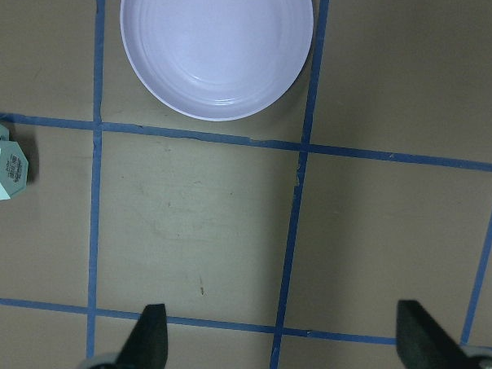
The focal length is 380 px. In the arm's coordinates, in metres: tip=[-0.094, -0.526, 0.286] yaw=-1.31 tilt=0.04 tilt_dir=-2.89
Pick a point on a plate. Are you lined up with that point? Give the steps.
Plate: pixel (217, 46)
Going straight down, the gripper lands at: (262, 186)
Error right in the image ≈ -0.047 m
Error up in the image ≈ 0.160 m
Image right, in the arm's axes = (cos(yaw), sin(yaw)) = (cos(-1.31), sin(-1.31)) = (0.258, -0.966)
Image up, in the arm's axes = (-sin(yaw), cos(yaw)) = (0.966, 0.258)
Move = error right × image right + error up × image up = -0.047 × (0.258, -0.966) + 0.160 × (0.966, 0.258) = (0.142, 0.087) m
Target = tip + move = (-0.094, -0.526) + (0.142, 0.087) = (0.048, -0.439) m
Length of the move = √(0.142² + 0.087²) = 0.167 m
Lined up (within 0.02 m)? 0.167 ≥ 0.02, so no
